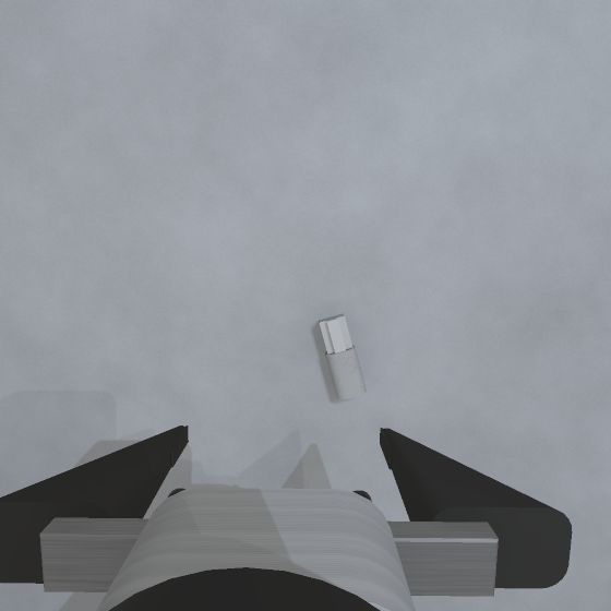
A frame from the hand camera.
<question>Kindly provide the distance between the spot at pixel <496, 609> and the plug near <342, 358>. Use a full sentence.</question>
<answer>Taking depth into account, the spot at pixel <496, 609> and the plug near <342, 358> are 0.160 m apart.</answer>
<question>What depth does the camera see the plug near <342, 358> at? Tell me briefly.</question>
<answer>The scene depth at the plug near <342, 358> is 0.190 m.</answer>
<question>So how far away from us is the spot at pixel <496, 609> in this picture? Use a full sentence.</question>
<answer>The distance between the lens and the spot at pixel <496, 609> is 0.222 m.</answer>
